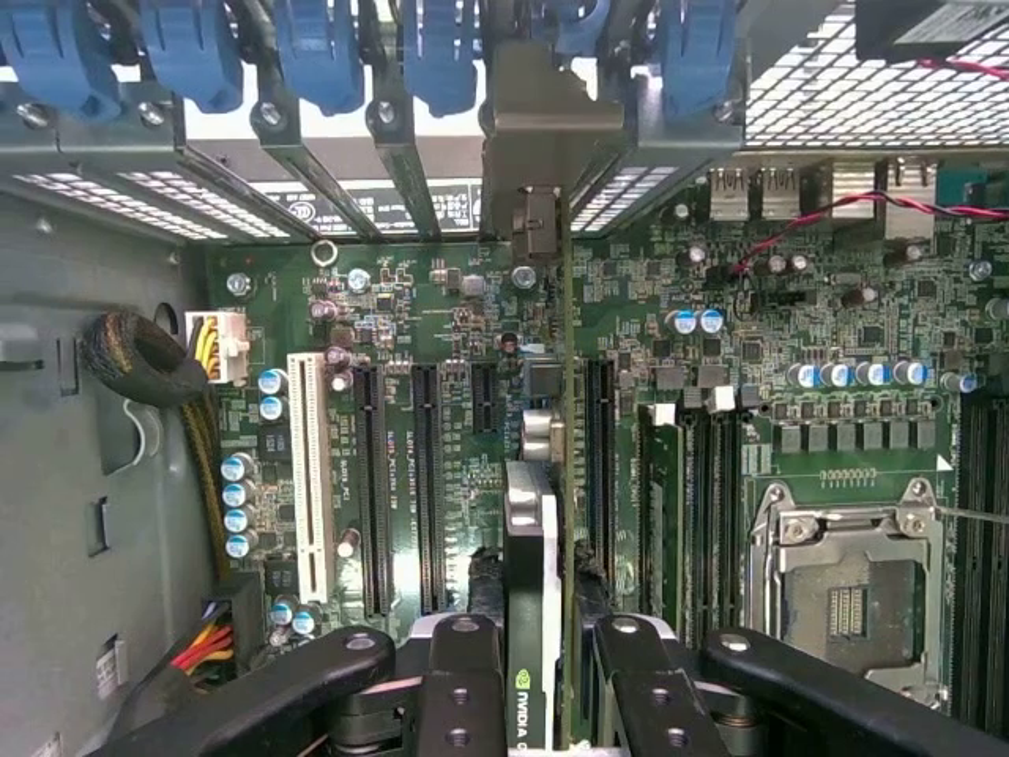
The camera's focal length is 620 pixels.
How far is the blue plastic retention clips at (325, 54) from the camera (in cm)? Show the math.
Physical size ≈ 1.2 cm
Opposite edges: (282, 61), (358, 49)
Size in pixels = √((358 − 282)² + (61 − 49)²) = 77 px
Depth = focal length × physical size ÷ size in pixels = 620 × 1.2 ÷ 77 = 9.7 cm
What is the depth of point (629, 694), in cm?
8.4
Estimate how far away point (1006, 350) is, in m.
0.231
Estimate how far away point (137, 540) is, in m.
0.181
